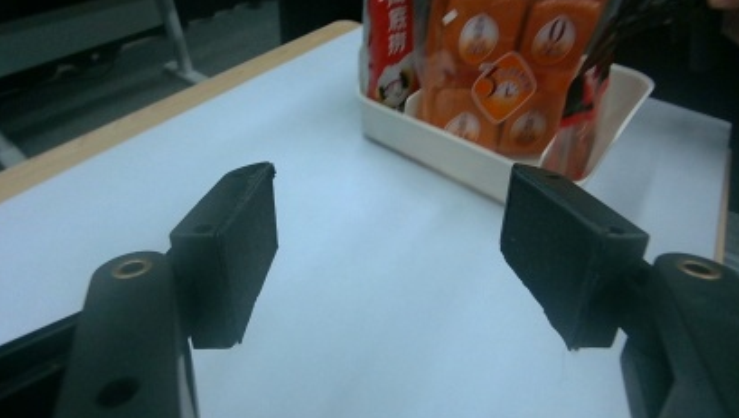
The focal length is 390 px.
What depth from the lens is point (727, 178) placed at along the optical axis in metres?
0.40

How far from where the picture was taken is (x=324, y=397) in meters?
0.23

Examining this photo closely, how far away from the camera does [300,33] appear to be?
4.989 ft

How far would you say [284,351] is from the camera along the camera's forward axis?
0.807 feet

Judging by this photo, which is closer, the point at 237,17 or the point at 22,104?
the point at 22,104

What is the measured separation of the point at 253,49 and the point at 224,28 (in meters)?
0.36

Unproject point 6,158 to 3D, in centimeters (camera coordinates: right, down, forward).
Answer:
(-126.0, -17.6, 133.1)

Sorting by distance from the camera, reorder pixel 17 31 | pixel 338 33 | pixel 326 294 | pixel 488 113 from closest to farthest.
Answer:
pixel 326 294
pixel 488 113
pixel 338 33
pixel 17 31

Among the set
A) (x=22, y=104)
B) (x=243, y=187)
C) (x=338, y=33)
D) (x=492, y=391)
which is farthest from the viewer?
(x=22, y=104)

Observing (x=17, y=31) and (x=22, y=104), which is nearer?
(x=17, y=31)

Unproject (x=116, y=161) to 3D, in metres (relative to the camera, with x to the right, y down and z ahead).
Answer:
(-0.243, -0.045, 0.370)

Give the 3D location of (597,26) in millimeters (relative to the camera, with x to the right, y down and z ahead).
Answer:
(180, -145, 310)

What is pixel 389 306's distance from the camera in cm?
27.3

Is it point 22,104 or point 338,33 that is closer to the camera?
point 338,33

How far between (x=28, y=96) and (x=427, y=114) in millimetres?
2029

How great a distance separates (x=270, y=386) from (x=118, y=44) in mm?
2225

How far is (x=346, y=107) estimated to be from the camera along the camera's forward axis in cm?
45.6

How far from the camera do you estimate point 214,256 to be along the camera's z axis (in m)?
0.07

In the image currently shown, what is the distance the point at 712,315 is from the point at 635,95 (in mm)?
359

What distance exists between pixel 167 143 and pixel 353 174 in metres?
0.19

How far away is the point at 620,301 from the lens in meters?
0.08

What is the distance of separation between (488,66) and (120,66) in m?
2.12

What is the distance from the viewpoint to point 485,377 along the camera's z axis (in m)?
0.24
